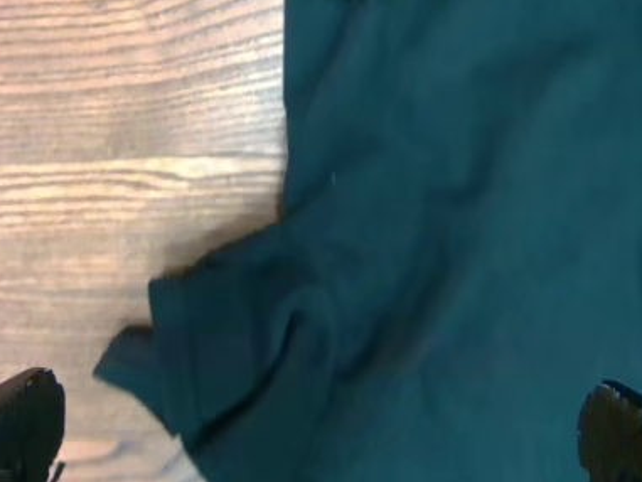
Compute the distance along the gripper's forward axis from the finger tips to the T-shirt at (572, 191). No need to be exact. about 191 mm
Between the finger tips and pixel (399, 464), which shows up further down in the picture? pixel (399, 464)
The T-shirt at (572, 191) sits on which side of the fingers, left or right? right
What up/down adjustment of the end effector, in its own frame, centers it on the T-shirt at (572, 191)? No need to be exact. down 47 mm
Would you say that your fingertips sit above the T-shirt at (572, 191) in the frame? no
